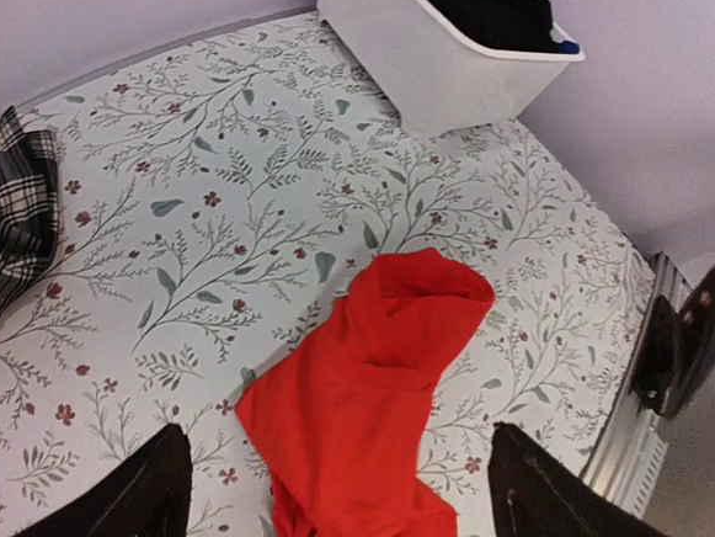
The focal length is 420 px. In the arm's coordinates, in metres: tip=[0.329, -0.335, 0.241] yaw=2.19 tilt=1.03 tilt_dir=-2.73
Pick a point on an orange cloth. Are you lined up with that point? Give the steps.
Orange cloth: pixel (335, 419)
Spot straight below the gripper: (242, 458)
Error right in the picture: about 0.059 m
Error up in the picture: about 0.031 m
Picture right, in the arm's axes = (cos(yaw), sin(yaw)) = (cos(2.19), sin(2.19)) = (-0.580, 0.814)
Picture up, in the arm's axes = (-sin(yaw), cos(yaw)) = (-0.814, -0.580)
Move = error right * picture right + error up * picture up = 0.059 * (-0.580, 0.814) + 0.031 * (-0.814, -0.580) = (-0.059, 0.030) m
New position = tip + move = (0.329, -0.335) + (-0.059, 0.030) = (0.270, -0.305) m
Length of the move = sqrt((-0.059)^2 + 0.030^2) = 0.066 m
Lined up (within 0.02 m)? 0.066 >= 0.02, so no
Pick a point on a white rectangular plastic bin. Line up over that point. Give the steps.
White rectangular plastic bin: pixel (447, 81)
Spot straight below the gripper: (242, 458)
Error right in the picture: about 0.163 m
Error up in the picture: about 0.356 m
Picture right, in the arm's axes = (cos(yaw), sin(yaw)) = (cos(2.19), sin(2.19)) = (-0.580, 0.814)
Picture up, in the arm's axes = (-sin(yaw), cos(yaw)) = (-0.814, -0.580)
Move = error right * picture right + error up * picture up = 0.163 * (-0.580, 0.814) + 0.356 * (-0.814, -0.580) = (-0.384, -0.074) m
New position = tip + move = (0.329, -0.335) + (-0.384, -0.074) = (-0.055, -0.409) m
Length of the move = sqrt((-0.384)^2 + (-0.074)^2) = 0.391 m
Lined up to begin with (within 0.02 m)? 0.391 >= 0.02, so no
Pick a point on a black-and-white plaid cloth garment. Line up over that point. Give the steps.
Black-and-white plaid cloth garment: pixel (1, 166)
Spot straight below the gripper: (242, 458)
Error right in the picture: about -0.249 m
Error up in the picture: about 0.196 m
Picture right, in the arm's axes = (cos(yaw), sin(yaw)) = (cos(2.19), sin(2.19)) = (-0.580, 0.814)
Picture up, in the arm's axes = (-sin(yaw), cos(yaw)) = (-0.814, -0.580)
Move = error right * picture right + error up * picture up = -0.249 * (-0.580, 0.814) + 0.196 * (-0.814, -0.580) = (-0.015, -0.316) m
New position = tip + move = (0.329, -0.335) + (-0.015, -0.316) = (0.314, -0.651) m
Length of the move = sqrt((-0.015)^2 + (-0.316)^2) = 0.316 m
Lined up to begin with (within 0.02 m)? 0.316 >= 0.02, so no
